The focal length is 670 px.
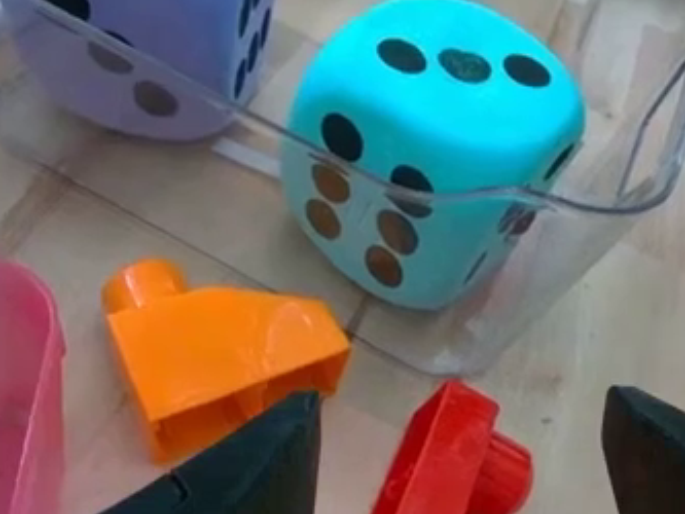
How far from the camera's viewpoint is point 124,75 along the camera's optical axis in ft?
0.803

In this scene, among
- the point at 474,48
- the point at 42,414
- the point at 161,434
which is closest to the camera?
the point at 42,414

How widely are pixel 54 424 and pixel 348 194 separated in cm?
11.0

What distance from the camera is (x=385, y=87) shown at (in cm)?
20.3

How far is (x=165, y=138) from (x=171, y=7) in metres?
0.052

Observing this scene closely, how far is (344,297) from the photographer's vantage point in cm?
25.5

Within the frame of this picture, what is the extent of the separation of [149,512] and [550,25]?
409mm

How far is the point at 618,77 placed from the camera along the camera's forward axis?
1.272ft

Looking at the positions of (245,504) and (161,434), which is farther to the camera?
(161,434)

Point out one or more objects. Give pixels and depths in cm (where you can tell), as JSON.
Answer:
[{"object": "orange brick", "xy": [221, 356], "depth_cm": 19.8}, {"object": "red two-stud brick", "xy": [443, 504], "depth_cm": 17.8}, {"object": "purple die", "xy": [145, 15], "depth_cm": 23.5}, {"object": "teal die", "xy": [433, 151], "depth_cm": 19.6}, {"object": "clear bin", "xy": [607, 169]}]

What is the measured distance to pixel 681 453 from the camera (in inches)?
2.98

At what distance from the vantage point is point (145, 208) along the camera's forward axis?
26.4 cm

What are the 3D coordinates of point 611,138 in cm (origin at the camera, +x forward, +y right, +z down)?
(35.0, 14.5, -6.4)

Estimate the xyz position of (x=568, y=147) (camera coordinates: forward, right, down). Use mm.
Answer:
(222, 77, -37)

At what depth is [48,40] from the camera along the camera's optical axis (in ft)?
0.807

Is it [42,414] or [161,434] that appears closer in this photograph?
[42,414]

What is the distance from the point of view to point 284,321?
20.9 centimetres
